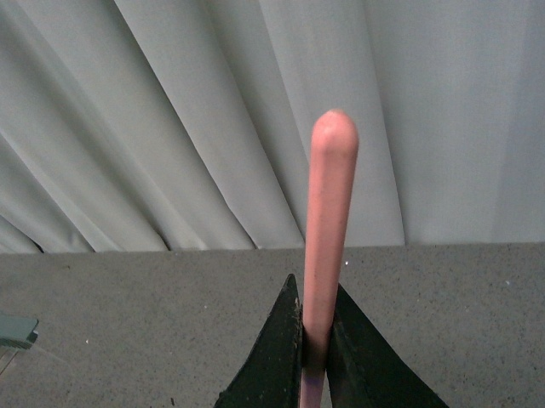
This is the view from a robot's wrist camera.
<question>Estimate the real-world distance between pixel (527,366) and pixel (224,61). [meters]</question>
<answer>Somewhere around 0.419 meters.</answer>
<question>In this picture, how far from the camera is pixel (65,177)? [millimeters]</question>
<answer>Its depth is about 536 millimeters.</answer>
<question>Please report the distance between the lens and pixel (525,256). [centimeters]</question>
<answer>Somewhere near 39.0 centimeters.</answer>
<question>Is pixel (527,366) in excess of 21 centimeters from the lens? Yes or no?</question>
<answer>Yes.</answer>
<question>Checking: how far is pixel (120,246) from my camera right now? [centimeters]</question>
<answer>About 65.7 centimeters from the camera.</answer>
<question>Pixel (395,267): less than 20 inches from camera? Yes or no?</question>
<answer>Yes.</answer>
